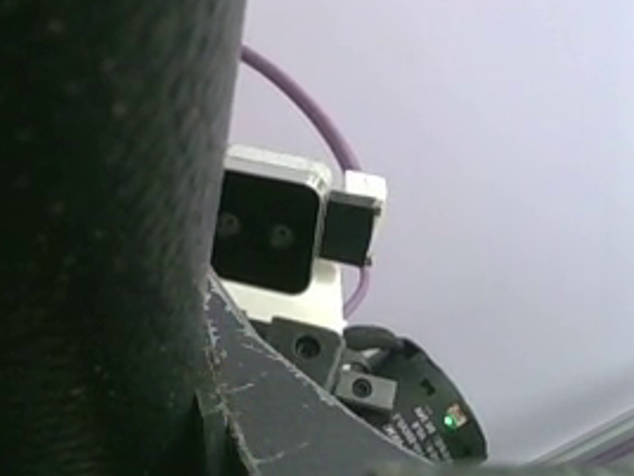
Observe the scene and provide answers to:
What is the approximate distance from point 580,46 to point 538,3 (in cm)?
5.4

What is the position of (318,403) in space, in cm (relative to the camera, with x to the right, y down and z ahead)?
(0.0, 1.6, 9.2)

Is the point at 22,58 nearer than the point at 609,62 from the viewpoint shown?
Yes

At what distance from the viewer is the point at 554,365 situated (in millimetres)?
905

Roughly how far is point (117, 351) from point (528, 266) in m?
0.849

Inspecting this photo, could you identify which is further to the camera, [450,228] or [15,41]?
[450,228]

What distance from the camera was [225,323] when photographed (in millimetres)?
111

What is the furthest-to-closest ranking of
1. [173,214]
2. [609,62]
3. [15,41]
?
[609,62]
[173,214]
[15,41]

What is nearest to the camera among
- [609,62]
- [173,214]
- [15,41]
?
[15,41]

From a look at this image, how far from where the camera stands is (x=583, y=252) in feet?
2.921

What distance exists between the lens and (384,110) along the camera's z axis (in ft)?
2.877

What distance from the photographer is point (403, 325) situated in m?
0.902

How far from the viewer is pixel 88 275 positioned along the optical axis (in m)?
0.062

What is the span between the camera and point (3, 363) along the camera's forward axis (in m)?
0.066

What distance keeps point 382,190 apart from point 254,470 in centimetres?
25.9

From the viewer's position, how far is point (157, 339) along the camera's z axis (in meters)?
0.074

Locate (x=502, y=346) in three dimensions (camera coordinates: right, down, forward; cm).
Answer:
(16.6, 9.7, 90.4)

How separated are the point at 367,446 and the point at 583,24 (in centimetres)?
84.1

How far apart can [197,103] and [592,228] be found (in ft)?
2.836

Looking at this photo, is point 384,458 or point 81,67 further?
point 384,458

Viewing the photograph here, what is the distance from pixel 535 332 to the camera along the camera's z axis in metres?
0.902

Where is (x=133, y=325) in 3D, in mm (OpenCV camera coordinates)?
(-14, 7, 70)
